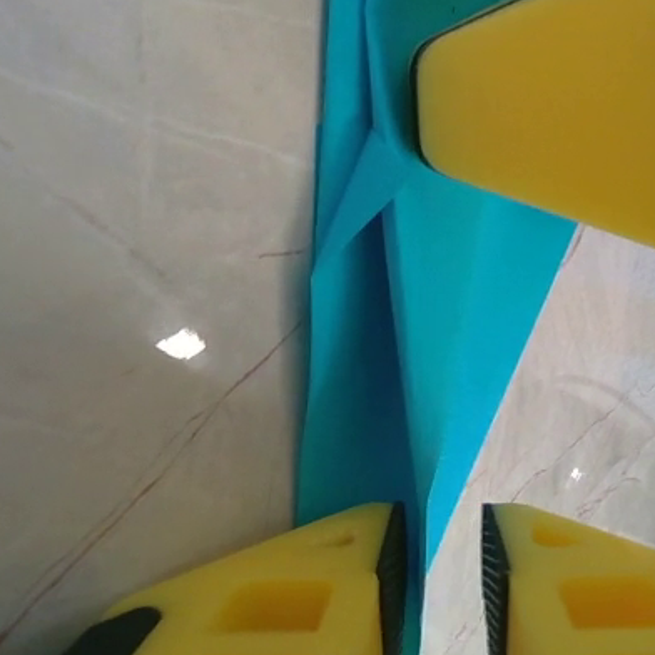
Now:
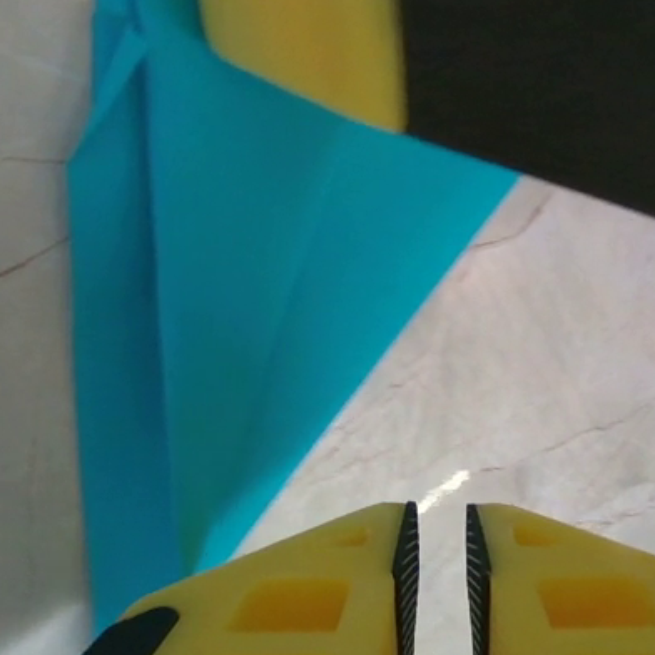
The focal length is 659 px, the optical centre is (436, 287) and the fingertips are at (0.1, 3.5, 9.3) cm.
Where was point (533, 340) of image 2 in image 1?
[570, 351]
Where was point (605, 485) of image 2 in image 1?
[600, 468]
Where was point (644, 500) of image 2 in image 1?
[619, 475]
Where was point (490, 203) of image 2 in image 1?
[564, 245]
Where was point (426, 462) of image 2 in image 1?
[504, 476]
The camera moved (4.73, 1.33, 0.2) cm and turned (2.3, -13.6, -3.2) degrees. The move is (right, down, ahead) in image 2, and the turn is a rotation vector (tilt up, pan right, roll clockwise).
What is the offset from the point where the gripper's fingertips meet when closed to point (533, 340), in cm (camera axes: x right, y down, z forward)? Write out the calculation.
Match in image 1: (570, 351)
Lens distortion: small
With the camera's turn undone = (570, 351) rotated by (-2.3, 13.6, 3.2) degrees = (741, 397)
Disparity in x = 741 - 533 = 208 px
Pixels from centre = 741 - 436 = 305 px
Depth = (focal length × move right - pixels from centre × move ahead) / disparity = (659 × 4.73 - 305 × 0.2) / 208 = (3117.07 - 61) / 208 = 3056.07 / 208 = 14.7 cm
Right of the camera = (x - centre x) × depth / focal length = (533 - 436) × 14.7 / 659 = 2.2 cm
Down from the camera = (y - centre y) × depth / focal length = (340 - 287) × 14.7 / 659 = 1.2 cm
Offset = (right, down, depth) - fingertips = (2.2, 1.2, 14.7) - (0.1, 3.5, 9.3) = (2.1, -2.3, 5.4) cm
If I closed now, would that point be between the fingertips? no
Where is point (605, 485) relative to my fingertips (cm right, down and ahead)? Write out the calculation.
Match in image 1: (600, 468)
Lens distortion: small
With the camera's turn undone = (600, 468) rotated by (-2.3, 13.6, 3.2) degrees = (771, 530)
Disparity in x = 771 - 605 = 166 px
Pixels from centre = 771 - 436 = 335 px
Depth = (focal length × move right - pixels from centre × move ahead) / disparity = (659 × 4.73 - 335 × 0.2) / 166 = (3117.07 - 67) / 166 = 3050.07 / 166 = 18.4 cm
Right of the camera = (x - centre x) × depth / focal length = (605 - 436) × 18.4 / 659 = 4.7 cm
Down from the camera = (y - centre y) × depth / focal length = (485 - 287) × 18.4 / 659 = 5.5 cm
Offset = (right, down, depth) - fingertips = (4.7, 5.5, 18.4) - (0.1, 3.5, 9.3) = (4.6, 2.0, 9.1) cm
If I closed now, would that point be between the fingertips? no
